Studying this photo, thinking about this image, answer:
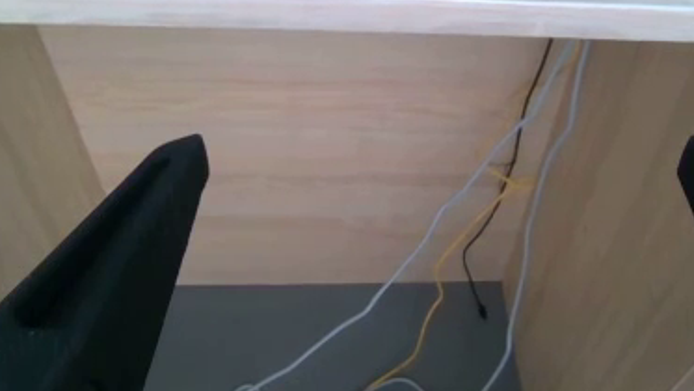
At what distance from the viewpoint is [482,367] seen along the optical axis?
1.13 m

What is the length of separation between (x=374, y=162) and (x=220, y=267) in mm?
410

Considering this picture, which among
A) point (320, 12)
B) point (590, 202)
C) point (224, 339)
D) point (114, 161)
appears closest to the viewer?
point (320, 12)

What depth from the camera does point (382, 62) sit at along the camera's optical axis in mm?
854

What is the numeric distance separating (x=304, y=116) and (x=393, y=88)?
144 millimetres

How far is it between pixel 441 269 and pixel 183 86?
23.67 inches

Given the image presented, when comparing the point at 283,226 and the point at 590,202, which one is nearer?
the point at 590,202

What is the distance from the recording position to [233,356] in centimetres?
115.2

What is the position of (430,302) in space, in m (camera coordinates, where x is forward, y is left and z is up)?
(1.199, -0.165, -0.210)

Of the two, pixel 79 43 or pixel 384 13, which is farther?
pixel 79 43

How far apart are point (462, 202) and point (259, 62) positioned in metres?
0.43

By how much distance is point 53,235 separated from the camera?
2.860ft

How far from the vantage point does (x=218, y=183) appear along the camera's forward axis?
104.5 cm

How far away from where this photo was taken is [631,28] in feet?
0.94

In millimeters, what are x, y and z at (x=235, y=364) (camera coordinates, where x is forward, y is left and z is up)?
(1145, 202, -307)

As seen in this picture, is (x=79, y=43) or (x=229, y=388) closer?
(x=79, y=43)

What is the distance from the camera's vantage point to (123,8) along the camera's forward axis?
0.27 m

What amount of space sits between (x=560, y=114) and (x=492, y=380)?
1.721 ft

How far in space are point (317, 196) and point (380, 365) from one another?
0.34 m

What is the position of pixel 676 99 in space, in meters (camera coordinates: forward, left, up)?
(0.586, -0.332, 0.097)

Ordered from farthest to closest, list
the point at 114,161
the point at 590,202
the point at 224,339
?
the point at 224,339
the point at 114,161
the point at 590,202

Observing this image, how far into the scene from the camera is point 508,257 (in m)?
1.16

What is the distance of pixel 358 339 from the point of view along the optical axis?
116.3cm
